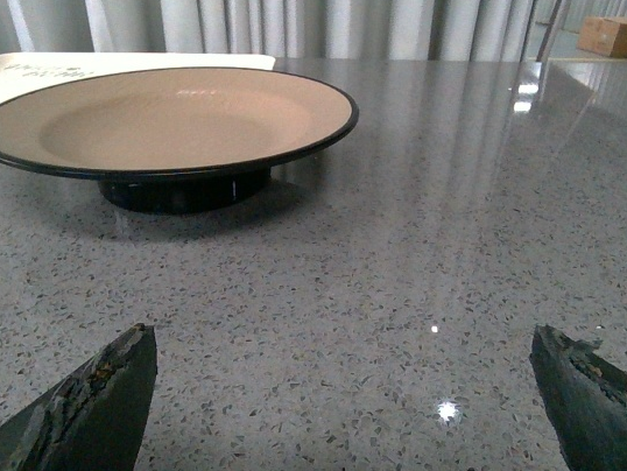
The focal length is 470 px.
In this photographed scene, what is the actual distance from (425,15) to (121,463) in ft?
2.37

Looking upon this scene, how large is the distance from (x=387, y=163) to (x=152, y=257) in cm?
18.5

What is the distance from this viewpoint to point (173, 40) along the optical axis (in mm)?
691

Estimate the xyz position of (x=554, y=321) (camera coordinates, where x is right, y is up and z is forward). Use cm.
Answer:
(9.9, -3.5, 19.3)

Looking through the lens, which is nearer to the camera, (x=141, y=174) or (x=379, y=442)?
(x=379, y=442)

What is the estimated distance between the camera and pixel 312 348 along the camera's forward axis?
0.18 meters

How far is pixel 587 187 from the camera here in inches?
12.21

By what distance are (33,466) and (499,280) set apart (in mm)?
200

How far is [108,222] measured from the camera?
0.26m

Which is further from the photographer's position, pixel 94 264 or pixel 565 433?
pixel 94 264

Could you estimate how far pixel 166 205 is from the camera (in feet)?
0.86

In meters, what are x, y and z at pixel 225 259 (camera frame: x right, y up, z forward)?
(-0.043, -0.012, 0.227)

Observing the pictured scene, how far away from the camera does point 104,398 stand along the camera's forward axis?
7.7 centimetres

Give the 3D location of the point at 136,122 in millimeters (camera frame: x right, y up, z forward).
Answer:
(-128, 81, 330)

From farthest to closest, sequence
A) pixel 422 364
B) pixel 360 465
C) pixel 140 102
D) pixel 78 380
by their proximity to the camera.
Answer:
1. pixel 140 102
2. pixel 422 364
3. pixel 360 465
4. pixel 78 380

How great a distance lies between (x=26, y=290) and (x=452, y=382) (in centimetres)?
18.3

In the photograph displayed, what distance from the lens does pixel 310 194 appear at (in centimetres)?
29.2

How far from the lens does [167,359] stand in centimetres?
16.9

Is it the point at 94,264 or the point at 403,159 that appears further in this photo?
the point at 403,159

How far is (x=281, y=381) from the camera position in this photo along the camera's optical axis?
0.16 metres

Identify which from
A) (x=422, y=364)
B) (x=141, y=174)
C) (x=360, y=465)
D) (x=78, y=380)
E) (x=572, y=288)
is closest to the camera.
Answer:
(x=78, y=380)

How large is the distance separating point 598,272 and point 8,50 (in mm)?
878

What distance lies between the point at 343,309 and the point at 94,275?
11.6cm
